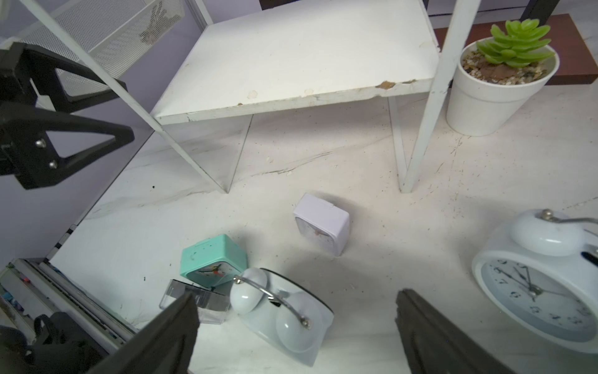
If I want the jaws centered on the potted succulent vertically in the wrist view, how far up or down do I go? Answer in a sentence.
In the gripper frame, the vertical correction needed to align with the potted succulent is 9.4 cm up.
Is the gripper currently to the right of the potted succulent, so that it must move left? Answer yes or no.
No.
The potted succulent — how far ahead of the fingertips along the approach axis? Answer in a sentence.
Moving straight along its axis, the tool tip reaches the level of the potted succulent after 20.3 cm.
